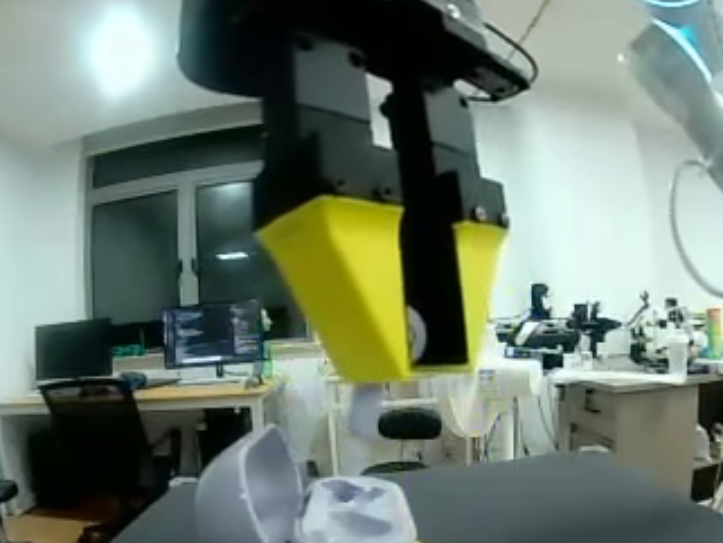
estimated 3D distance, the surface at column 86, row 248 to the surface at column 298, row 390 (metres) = 1.93
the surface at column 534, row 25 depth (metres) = 2.21
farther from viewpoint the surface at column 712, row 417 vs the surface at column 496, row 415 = surface at column 712, row 417
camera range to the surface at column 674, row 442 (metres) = 1.29
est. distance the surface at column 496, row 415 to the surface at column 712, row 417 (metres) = 1.07
